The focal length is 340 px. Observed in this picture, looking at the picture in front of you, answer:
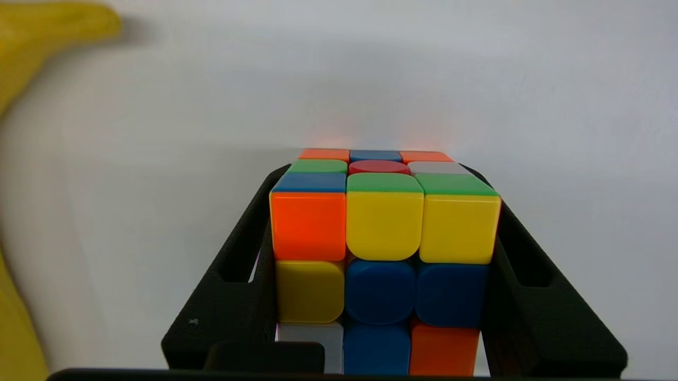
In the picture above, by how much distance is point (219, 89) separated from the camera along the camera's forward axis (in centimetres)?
12.8

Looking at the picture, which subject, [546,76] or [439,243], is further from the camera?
[546,76]

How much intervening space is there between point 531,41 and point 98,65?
160 millimetres

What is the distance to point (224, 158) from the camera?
0.133 metres

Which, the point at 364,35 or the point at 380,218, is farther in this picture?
the point at 364,35

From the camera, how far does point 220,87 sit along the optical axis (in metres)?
0.128

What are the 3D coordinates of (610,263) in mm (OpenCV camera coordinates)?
(118, 31, 147)

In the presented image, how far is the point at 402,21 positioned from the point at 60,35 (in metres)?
0.117

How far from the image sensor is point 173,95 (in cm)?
12.8

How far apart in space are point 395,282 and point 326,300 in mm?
20

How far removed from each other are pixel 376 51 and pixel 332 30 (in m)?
0.017

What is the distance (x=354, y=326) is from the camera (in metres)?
0.100

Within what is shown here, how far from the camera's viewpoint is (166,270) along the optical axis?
14.4 cm

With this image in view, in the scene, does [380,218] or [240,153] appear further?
[240,153]

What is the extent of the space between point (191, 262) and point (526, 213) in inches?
5.57

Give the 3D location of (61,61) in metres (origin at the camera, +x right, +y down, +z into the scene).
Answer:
(-0.100, -0.047, 0.123)

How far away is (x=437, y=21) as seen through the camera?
0.123 metres

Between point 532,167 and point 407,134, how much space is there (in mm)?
53

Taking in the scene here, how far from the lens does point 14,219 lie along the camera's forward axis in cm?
13.4

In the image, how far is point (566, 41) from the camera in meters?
0.126

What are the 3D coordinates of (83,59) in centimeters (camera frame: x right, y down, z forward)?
(-9.4, -4.9, 12.4)
